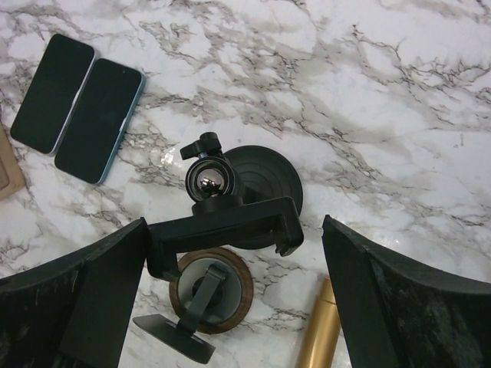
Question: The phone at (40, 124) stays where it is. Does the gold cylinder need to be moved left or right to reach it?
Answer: left

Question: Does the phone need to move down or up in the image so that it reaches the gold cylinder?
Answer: down

